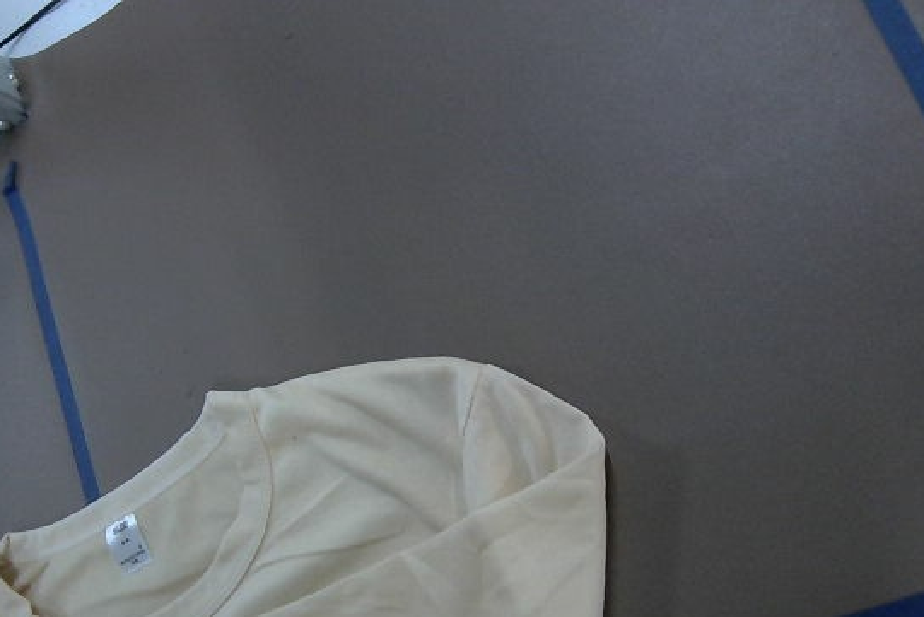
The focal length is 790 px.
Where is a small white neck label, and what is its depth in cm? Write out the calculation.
Pixel: (128, 549)
Edges: (117, 521), (137, 570)
Apparent span = sqrt((137 - 117)**2 + (570 - 521)**2) = 53 px
True span ~ 2.6 cm
Distance = focal length * true span / apparent span = 790 * 2.6 / 53 = 38.8 cm
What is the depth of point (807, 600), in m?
0.270
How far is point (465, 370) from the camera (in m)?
0.317
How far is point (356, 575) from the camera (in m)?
0.324
